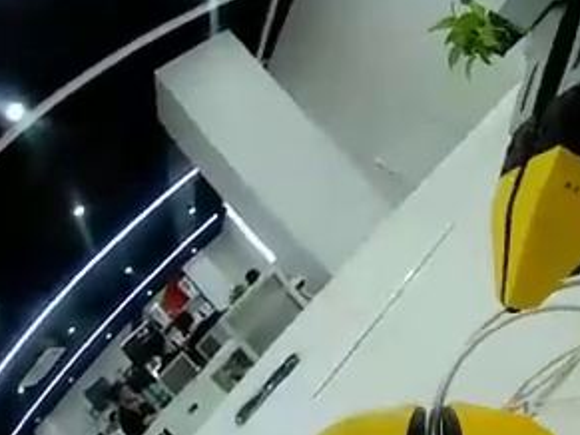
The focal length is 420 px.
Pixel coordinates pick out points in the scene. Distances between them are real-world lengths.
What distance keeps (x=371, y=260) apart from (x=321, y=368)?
1.257 ft

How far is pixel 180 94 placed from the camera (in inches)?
116.01

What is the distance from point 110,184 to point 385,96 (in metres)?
2.95

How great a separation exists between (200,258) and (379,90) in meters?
3.41

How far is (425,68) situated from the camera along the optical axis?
2.77 meters

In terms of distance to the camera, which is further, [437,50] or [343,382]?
[437,50]

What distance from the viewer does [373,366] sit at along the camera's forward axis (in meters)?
0.35

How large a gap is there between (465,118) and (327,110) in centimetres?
149.3

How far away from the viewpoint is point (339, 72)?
349.2cm

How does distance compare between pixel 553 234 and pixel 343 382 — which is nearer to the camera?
pixel 553 234

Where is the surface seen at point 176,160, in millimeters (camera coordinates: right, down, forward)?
(-1352, -633, 4791)

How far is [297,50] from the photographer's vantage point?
3728mm

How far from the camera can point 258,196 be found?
291.5cm

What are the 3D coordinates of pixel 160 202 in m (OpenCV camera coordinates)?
(-1.622, -0.172, 5.061)

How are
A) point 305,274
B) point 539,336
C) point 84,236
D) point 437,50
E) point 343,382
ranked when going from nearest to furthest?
point 539,336
point 343,382
point 437,50
point 305,274
point 84,236

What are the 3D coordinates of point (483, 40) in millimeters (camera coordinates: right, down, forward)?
(415, -406, 823)

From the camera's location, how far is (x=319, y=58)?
3.56m

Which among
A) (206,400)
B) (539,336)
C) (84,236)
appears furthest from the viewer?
(84,236)

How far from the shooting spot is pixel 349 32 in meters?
3.11

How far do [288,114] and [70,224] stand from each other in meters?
2.81

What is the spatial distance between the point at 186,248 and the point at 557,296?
5634 millimetres

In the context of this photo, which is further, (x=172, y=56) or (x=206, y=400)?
(x=172, y=56)

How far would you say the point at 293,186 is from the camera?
2.96 meters
